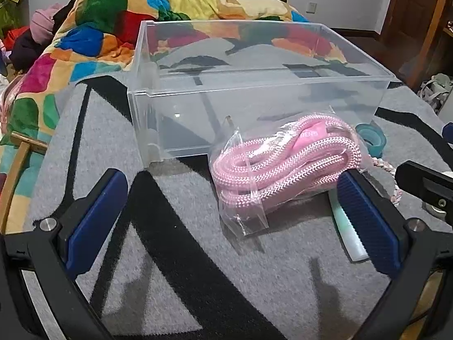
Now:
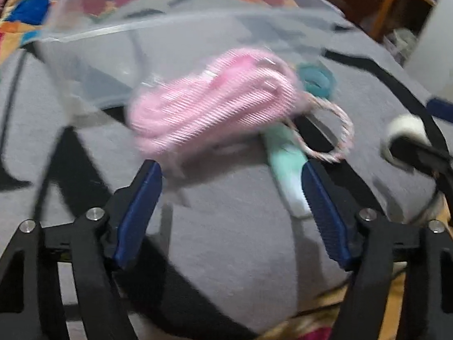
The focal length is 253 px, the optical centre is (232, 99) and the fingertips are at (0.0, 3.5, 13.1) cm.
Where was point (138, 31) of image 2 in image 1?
[219, 92]
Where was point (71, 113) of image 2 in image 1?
[148, 160]
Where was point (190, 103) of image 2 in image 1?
[273, 164]
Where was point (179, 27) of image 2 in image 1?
[256, 90]
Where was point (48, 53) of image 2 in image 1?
[134, 105]
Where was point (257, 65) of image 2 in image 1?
[329, 131]
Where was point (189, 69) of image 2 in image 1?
[261, 126]
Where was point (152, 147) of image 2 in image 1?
[238, 201]
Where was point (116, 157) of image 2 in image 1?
[195, 205]
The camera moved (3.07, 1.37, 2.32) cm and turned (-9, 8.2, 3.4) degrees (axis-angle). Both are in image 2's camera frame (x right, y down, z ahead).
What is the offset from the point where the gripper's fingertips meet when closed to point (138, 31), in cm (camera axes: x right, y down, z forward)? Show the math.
In image 1: (219, 92)
Lens distortion: too large to triangulate
Estimated depth: about 15.6 cm
Right of the camera: about -6.3 cm
Down from the camera: about -4.5 cm
Offset = (right, down, depth) - fingertips = (-6.3, -4.5, 15.6) - (0.0, 3.5, 13.1) = (-6.3, -8.0, 2.5) cm
Between the fingers? no
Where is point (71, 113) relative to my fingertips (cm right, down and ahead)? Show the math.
In image 1: (148, 160)
Lens distortion: too large to triangulate
Estimated depth: about 17.3 cm
Right of the camera: about -12.9 cm
Down from the camera: about 1.1 cm
Offset = (right, down, depth) - fingertips = (-12.9, 1.1, 17.3) - (0.0, 3.5, 13.1) = (-12.9, -2.4, 4.2) cm
Between the fingers? no
